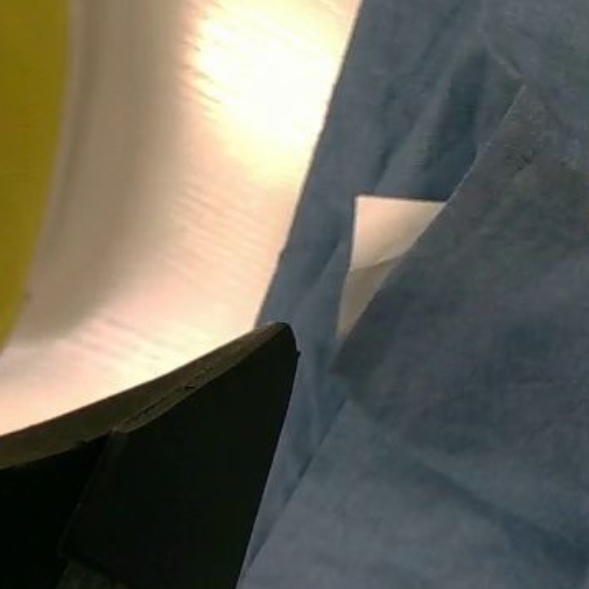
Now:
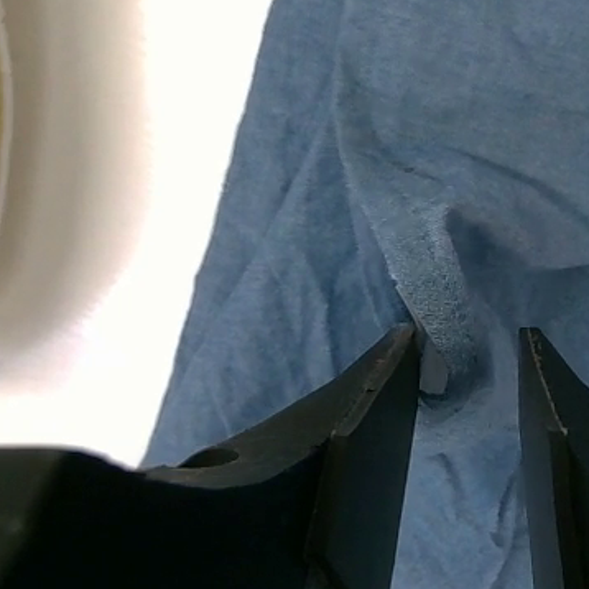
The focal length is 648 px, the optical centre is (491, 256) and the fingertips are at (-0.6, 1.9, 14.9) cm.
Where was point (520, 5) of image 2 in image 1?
out of view
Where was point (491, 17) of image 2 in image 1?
out of view
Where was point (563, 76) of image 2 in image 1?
out of view
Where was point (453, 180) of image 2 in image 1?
[585, 134]
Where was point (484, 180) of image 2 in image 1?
out of view
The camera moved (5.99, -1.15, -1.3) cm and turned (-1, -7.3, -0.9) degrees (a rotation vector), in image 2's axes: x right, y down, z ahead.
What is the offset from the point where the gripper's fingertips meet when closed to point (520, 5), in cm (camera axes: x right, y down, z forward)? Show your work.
Same point in image 1: out of view, so can't triangulate
Depth ≈ 18.5 cm
Right of the camera = (x − centre x) × depth ÷ focal length = (520 − 491) × 18.5 ÷ 648 = 0.8 cm
Down from the camera = (y − centre y) × depth ÷ focal length = (5 − 256) × 18.5 ÷ 648 = -7.2 cm
Offset = (right, down, depth) − fingertips = (0.8, -7.2, 18.5) − (-0.6, 1.9, 14.9) = (1.4, -9.1, 3.6) cm
Between the fingers? no
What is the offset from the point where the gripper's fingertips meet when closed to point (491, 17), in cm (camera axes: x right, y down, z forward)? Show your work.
Same point in image 1: out of view, so can't triangulate
Depth ≈ 18.5 cm
Right of the camera = (x − centre x) × depth ÷ focal length = (491 − 491) × 18.5 ÷ 648 = 0.0 cm
Down from the camera = (y − centre y) × depth ÷ focal length = (17 − 256) × 18.5 ÷ 648 = -6.8 cm
Offset = (right, down, depth) − fingertips = (0.0, -6.8, 18.5) − (-0.6, 1.9, 14.9) = (0.6, -8.7, 3.6) cm
Between the fingers? no
